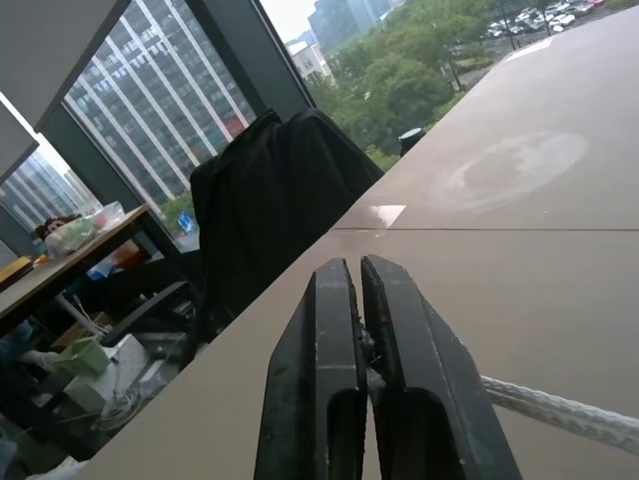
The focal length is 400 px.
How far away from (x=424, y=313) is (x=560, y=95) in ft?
1.78

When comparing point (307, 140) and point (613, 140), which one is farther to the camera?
point (307, 140)

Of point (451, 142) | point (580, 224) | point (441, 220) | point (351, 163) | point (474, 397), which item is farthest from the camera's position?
point (351, 163)

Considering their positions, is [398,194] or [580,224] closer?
[580,224]

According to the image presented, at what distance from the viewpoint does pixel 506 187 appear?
38.1 cm

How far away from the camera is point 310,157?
829mm

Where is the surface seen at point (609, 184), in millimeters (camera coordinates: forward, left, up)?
(307, -227, 43)

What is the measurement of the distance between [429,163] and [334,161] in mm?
324

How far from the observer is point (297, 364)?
6.5 cm

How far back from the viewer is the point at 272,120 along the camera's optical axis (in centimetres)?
91.1

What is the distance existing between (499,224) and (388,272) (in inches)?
11.31

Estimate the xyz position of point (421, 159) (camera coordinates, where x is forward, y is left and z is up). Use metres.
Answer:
(0.566, -0.146, 0.115)

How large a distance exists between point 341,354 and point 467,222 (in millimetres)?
329

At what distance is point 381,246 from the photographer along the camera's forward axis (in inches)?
16.28

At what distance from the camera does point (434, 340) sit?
0.224ft

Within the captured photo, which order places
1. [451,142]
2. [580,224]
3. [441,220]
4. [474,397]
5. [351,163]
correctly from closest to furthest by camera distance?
[474,397] < [580,224] < [441,220] < [451,142] < [351,163]

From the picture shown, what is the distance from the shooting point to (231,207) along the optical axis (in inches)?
34.75

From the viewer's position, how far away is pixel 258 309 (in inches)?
17.61

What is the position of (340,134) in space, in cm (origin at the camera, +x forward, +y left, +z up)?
(83.7, -4.5, 22.3)

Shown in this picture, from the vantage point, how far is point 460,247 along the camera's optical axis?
0.34 meters

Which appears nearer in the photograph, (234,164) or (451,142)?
(451,142)

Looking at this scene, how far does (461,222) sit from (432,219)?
0.127 feet
